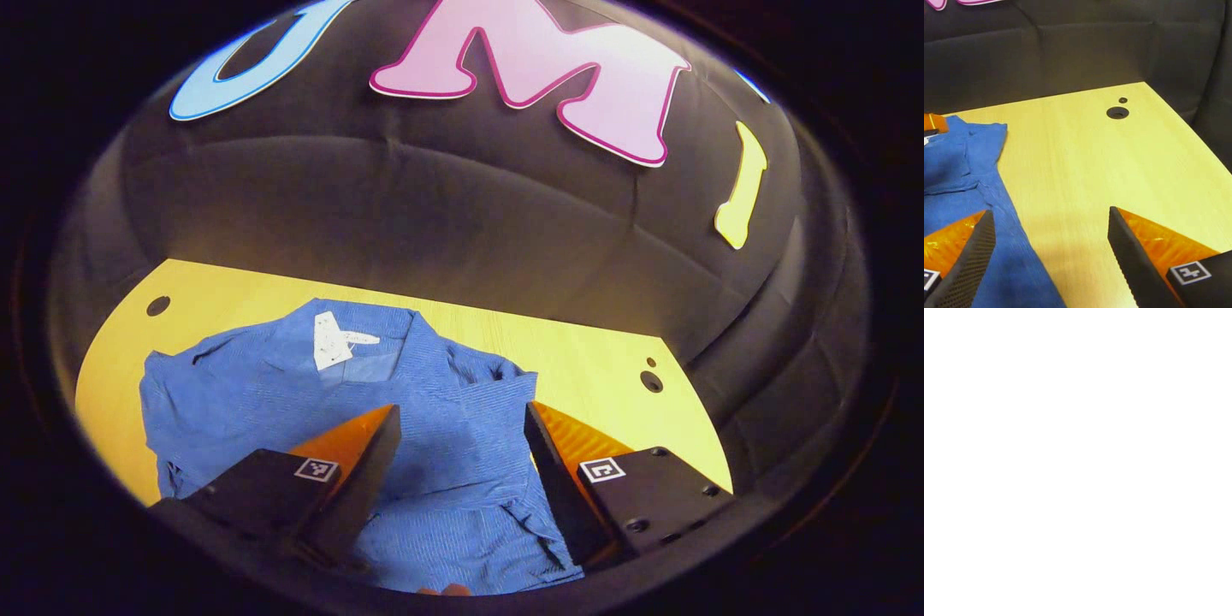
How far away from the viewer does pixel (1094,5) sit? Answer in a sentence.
It's roughly 46.1 centimetres from the lens.
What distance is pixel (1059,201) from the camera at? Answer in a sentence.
It's 38.9 centimetres away.
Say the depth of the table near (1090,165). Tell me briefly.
Approximately 45.2 centimetres.
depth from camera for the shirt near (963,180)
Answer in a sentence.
I'd estimate 40.6 centimetres.
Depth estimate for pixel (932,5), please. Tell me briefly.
Around 36.9 centimetres.
